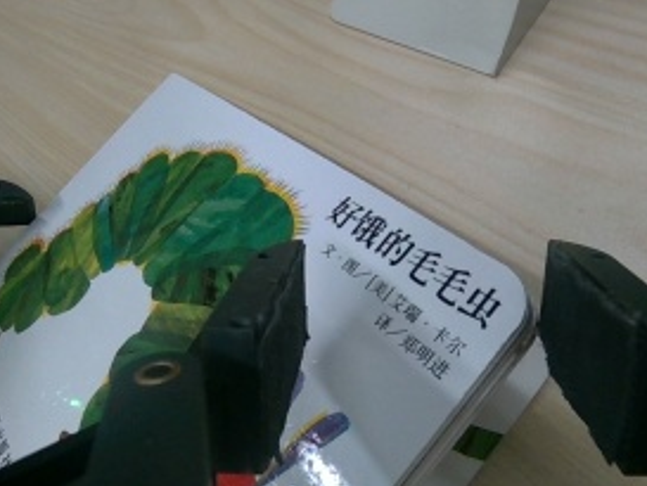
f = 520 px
z offset the spot at pixel 159,93 from the spot at pixel 515,437: 10 centimeters.
closer: the spot at pixel 626,451 or the spot at pixel 596,119: The spot at pixel 626,451.
the spot at pixel 560,330 vs the spot at pixel 138,468 nearer: The spot at pixel 138,468.
the spot at pixel 138,468 / the spot at pixel 276,399 distance: 3 centimeters.
distance between the spot at pixel 626,451 and the spot at pixel 596,119: 12 centimeters.
camera depth of the spot at pixel 276,399: 8 centimeters.
